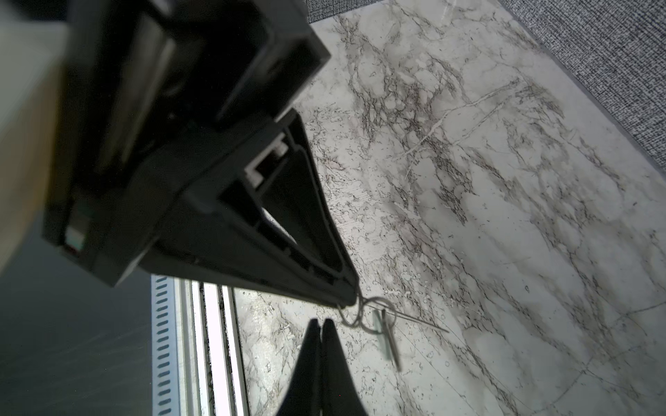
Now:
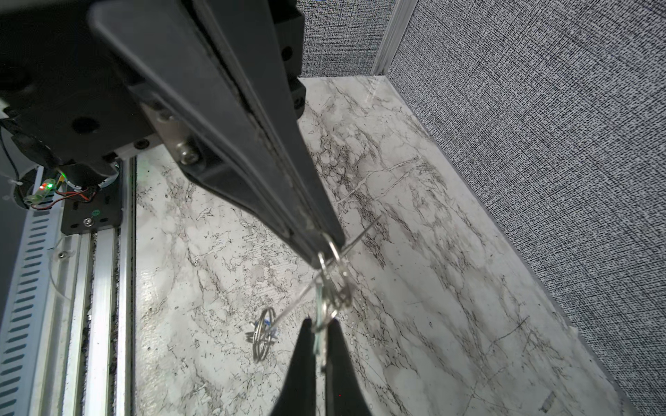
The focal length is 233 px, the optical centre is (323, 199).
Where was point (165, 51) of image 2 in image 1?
moved
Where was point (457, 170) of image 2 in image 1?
[584, 87]
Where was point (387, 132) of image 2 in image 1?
[473, 53]
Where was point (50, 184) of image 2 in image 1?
hidden
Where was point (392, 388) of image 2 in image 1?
[473, 350]
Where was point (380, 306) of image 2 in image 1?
[459, 266]
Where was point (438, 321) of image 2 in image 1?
[538, 286]
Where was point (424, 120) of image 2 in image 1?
[531, 24]
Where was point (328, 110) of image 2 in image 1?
[392, 42]
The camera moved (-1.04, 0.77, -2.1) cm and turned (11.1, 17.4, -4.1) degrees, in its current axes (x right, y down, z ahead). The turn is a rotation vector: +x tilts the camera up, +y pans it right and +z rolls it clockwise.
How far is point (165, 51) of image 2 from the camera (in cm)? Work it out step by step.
Same point in image 1: it moved, so can't triangulate
Estimated depth: about 5.7 cm
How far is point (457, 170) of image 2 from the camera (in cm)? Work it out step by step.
Same point in image 1: (584, 87)
Lens distortion: small
With the camera's turn undone = (584, 87) rotated by (-11.1, -17.4, 4.1) degrees = (457, 168)
Shift in y = 168 - 170 = -2 px, too small to triangulate
Estimated depth: about 64.3 cm
